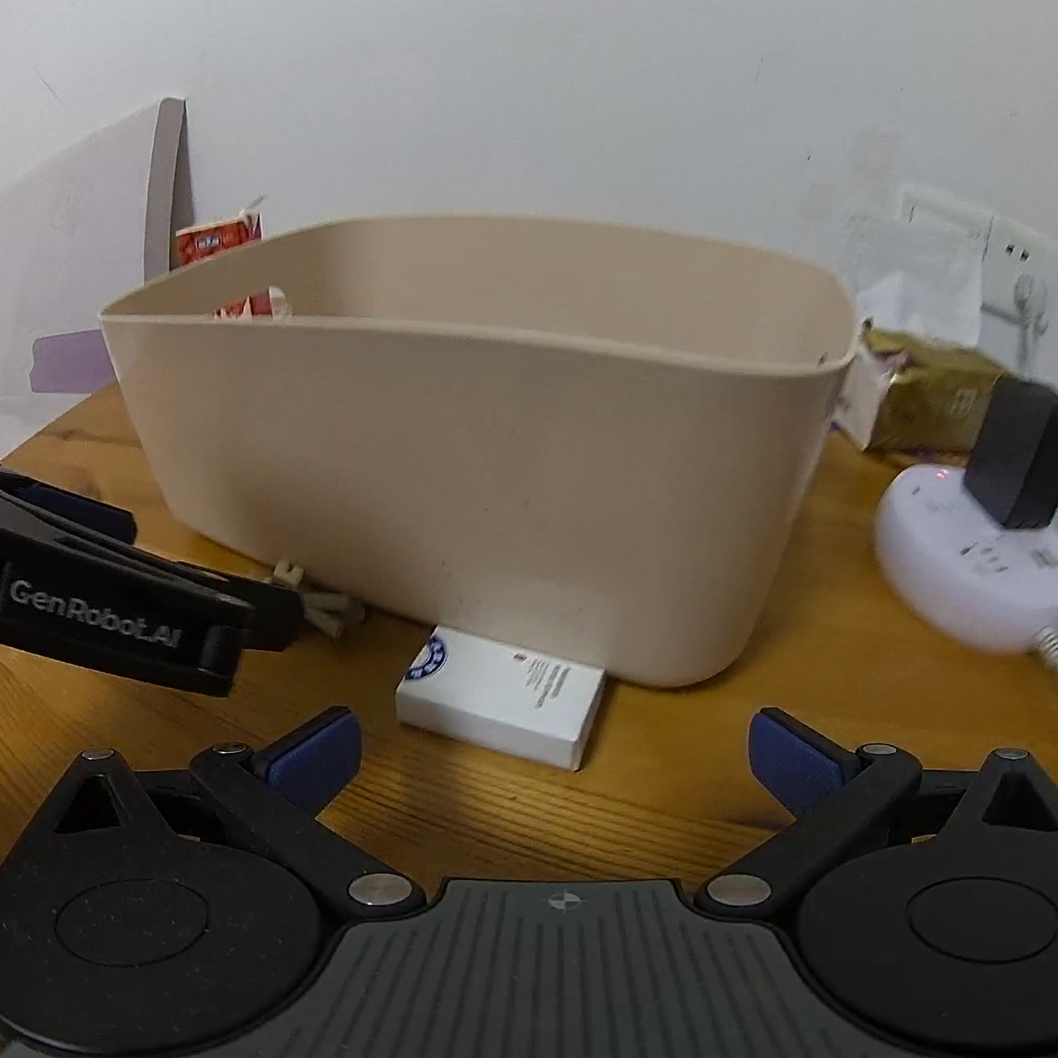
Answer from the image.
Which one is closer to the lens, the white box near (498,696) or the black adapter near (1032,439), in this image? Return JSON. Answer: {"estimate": "white box"}
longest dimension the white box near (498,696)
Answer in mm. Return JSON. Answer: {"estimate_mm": 60}
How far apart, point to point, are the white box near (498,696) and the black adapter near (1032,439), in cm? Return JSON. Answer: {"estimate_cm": 25.1}
